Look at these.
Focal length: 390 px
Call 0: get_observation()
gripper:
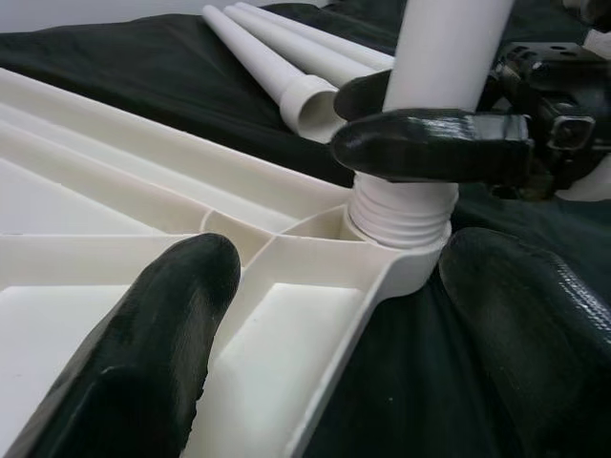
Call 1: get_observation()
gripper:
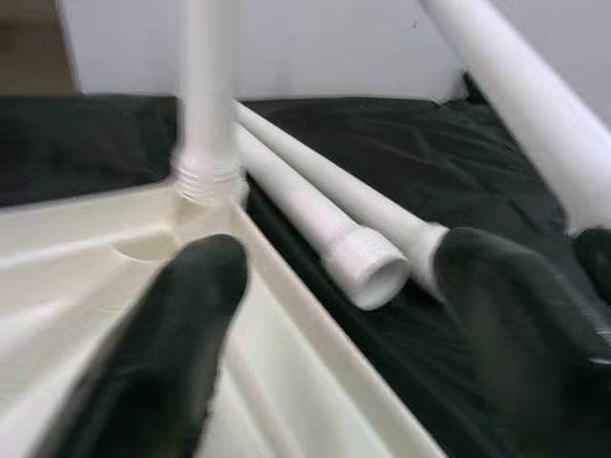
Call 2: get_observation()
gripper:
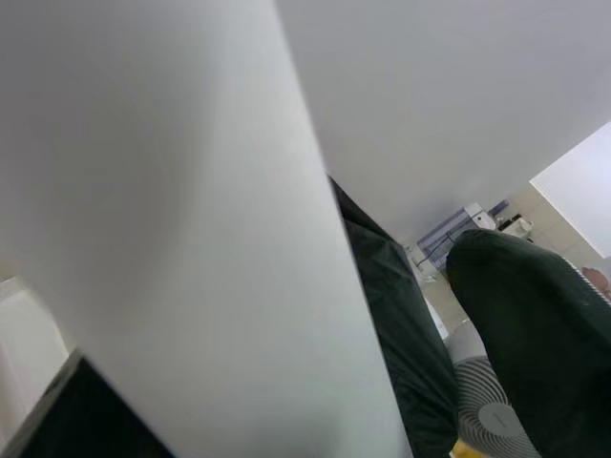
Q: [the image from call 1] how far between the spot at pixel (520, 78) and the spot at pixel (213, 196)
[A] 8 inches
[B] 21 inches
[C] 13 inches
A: A
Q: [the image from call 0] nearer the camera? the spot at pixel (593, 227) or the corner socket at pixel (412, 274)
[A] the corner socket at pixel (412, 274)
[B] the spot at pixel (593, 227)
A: A
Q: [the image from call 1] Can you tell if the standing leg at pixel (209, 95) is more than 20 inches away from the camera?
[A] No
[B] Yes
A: A
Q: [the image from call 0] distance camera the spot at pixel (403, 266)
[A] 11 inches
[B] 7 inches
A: B
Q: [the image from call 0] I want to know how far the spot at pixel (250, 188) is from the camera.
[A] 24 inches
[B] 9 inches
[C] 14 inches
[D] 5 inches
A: B
